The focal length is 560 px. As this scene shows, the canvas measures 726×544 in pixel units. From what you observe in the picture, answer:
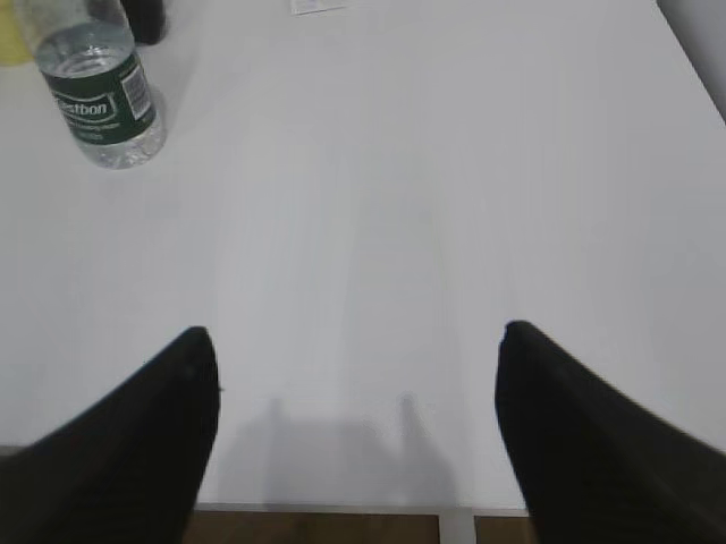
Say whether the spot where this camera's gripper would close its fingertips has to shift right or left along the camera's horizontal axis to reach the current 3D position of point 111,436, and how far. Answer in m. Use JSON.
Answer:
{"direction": "left", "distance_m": 0.034}

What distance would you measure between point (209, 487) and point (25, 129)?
290 mm

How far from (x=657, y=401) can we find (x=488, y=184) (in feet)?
0.510

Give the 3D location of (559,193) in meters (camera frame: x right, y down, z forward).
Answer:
(0.121, -0.036, 0.347)

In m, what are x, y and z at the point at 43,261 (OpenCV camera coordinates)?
(-0.187, 0.006, 0.326)

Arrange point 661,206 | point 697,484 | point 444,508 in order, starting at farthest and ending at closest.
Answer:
1. point 661,206
2. point 444,508
3. point 697,484

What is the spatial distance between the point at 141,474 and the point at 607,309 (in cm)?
27.0

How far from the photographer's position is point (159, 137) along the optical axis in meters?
0.379

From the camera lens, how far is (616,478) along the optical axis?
0.071 m

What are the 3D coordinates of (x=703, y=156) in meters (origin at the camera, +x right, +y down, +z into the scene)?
(0.218, -0.061, 0.362)

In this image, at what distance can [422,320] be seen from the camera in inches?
11.69

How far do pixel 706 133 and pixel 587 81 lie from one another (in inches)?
3.44

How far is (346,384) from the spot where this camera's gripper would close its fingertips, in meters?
0.161

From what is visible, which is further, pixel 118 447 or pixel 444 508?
pixel 444 508

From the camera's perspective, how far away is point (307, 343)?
0.291 m

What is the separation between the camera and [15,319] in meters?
0.305

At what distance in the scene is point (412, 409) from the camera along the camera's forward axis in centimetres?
26.9

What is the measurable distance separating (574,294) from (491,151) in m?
0.115

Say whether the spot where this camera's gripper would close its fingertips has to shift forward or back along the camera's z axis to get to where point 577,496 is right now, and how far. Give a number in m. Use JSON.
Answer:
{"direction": "back", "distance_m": 0.037}

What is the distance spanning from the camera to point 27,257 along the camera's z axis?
328 millimetres

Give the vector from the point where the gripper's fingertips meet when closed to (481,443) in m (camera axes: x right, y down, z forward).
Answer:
(0.055, 0.064, 0.138)

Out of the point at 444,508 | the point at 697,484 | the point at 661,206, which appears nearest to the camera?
the point at 697,484

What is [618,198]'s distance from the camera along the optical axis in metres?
0.343

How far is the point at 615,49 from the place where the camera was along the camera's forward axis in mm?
431

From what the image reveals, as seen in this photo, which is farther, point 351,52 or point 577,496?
point 351,52

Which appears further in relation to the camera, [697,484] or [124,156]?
[124,156]

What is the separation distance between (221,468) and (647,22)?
1.482 feet
